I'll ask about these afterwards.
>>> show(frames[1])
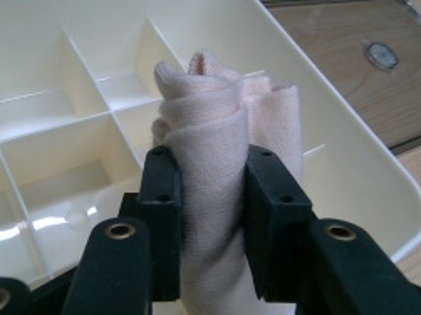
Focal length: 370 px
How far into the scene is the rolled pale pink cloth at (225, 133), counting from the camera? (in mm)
89
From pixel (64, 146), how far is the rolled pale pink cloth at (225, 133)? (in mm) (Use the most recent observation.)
126
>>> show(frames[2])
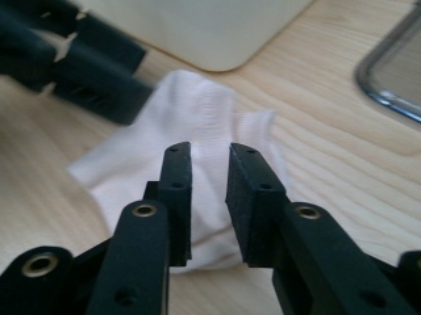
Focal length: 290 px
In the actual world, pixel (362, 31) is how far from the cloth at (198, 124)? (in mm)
173
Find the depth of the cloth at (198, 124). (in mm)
145
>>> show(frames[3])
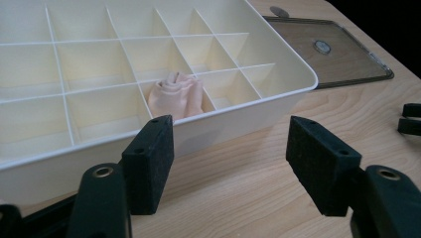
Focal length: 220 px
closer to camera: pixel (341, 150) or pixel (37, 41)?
pixel (341, 150)
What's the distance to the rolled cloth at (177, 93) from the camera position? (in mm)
187
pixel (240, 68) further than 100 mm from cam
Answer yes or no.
Yes.
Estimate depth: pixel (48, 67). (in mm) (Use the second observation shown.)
103
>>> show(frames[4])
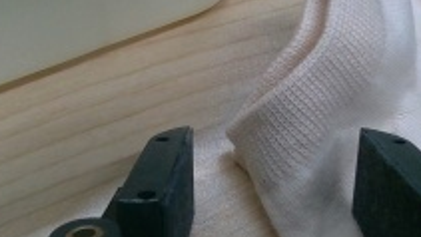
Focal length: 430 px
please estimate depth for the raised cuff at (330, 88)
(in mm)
89
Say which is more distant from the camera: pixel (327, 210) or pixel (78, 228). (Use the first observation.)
pixel (327, 210)
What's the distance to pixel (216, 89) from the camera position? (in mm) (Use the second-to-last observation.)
259
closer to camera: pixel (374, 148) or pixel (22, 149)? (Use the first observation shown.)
pixel (22, 149)
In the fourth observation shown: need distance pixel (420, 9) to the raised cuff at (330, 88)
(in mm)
79
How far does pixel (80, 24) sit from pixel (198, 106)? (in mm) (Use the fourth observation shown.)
38
